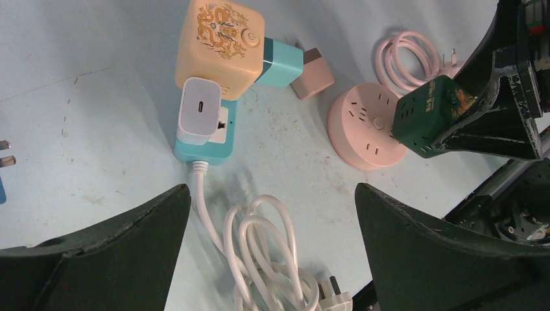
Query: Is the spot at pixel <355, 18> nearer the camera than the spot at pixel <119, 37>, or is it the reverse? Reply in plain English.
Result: That would be the spot at pixel <119, 37>.
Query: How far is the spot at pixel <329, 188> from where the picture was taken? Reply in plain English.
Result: 31.1 cm or so.
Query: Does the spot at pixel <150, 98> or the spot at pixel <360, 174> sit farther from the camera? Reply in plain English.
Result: The more distant is the spot at pixel <360, 174>.
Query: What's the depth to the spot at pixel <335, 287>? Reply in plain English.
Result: Close to 27.7 cm.
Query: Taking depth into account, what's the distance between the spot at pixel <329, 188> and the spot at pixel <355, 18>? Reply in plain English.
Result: 23.8 cm
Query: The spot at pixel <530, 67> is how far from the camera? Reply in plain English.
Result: It's roughly 16.2 cm from the lens.
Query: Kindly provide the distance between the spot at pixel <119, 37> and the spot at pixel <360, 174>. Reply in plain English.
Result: Approximately 28.9 cm.
